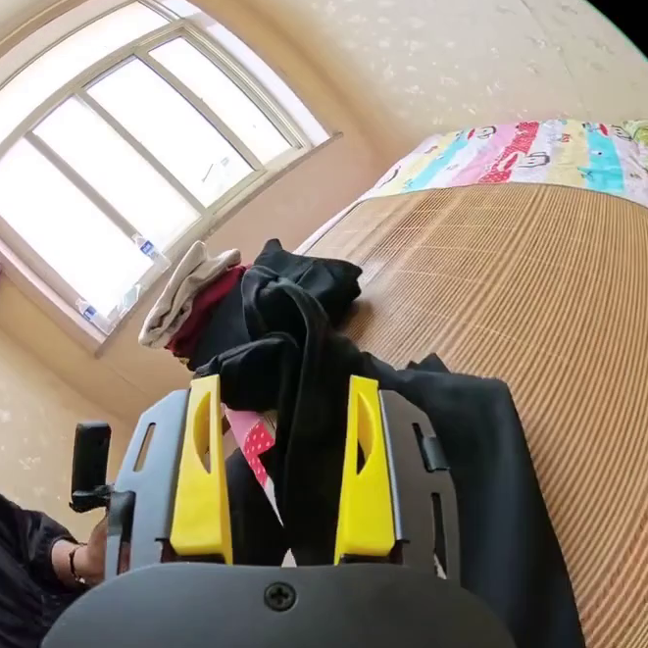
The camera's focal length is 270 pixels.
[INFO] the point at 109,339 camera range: 1.32 m
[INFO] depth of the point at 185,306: 0.67 m
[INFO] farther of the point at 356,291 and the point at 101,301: the point at 101,301
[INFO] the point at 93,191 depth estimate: 1.23 m
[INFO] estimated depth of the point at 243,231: 1.60 m
